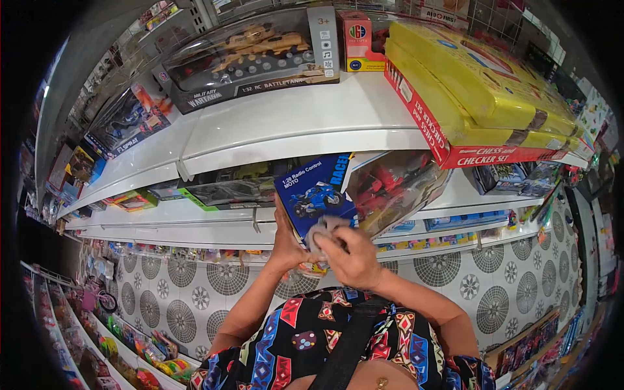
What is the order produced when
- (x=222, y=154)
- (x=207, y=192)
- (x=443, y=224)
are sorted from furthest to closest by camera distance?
(x=443, y=224) → (x=207, y=192) → (x=222, y=154)

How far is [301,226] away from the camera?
0.311 metres

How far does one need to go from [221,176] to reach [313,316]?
0.473m

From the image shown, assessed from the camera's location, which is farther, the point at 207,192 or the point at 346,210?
the point at 207,192

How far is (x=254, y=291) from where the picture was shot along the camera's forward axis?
0.349 meters

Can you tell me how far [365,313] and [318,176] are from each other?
24.0 centimetres

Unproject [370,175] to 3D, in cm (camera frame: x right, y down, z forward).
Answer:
(9.3, -6.6, 37.9)

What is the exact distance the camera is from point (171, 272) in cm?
133.7

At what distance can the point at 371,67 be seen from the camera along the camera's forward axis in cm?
28.7

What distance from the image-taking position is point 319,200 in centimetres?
32.4

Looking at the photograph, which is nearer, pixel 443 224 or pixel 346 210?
pixel 346 210

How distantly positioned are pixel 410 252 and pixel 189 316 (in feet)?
5.756

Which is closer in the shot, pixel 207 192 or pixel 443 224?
pixel 207 192

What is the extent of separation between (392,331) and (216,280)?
4.732ft

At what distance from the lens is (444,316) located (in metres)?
0.272

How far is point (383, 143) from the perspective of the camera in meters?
0.244

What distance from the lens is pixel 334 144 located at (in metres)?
0.248

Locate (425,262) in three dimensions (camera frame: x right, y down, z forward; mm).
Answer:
(708, 370, 1200)

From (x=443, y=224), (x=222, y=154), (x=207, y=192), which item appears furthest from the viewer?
(x=443, y=224)

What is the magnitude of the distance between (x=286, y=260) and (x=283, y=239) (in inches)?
1.55

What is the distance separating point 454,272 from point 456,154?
1.361 metres

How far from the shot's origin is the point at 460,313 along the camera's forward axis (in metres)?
0.271

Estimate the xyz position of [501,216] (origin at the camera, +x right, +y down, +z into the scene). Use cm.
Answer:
(91.0, 3.8, 70.5)
